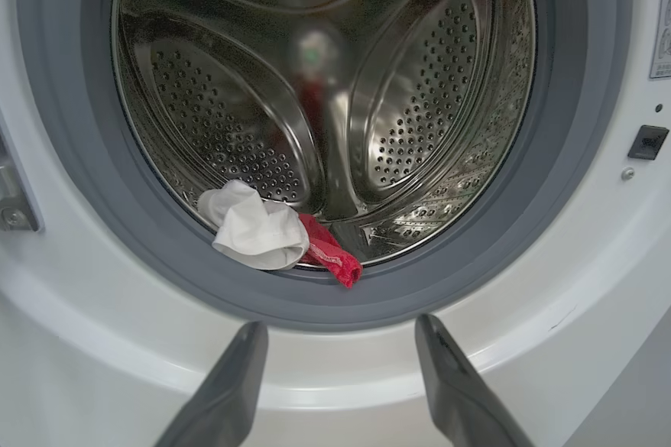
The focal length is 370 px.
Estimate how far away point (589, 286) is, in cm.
28.4
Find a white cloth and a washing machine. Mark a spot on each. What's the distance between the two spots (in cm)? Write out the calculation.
White cloth: pixel (262, 235), depth ≈ 29.7 cm
Washing machine: pixel (520, 140), depth ≈ 26.0 cm
Offset in the image plane ≈ 20.0 cm
Depth offset = 29.7 − 26.0 = 3.7 cm
Total distance = √(offset in the image plane² + depth offset²) = √(20.0² + 3.7²) = 20.3 cm
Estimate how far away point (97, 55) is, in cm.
18.0
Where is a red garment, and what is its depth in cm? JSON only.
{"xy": [326, 254], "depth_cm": 31.6}
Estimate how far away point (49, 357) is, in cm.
24.0
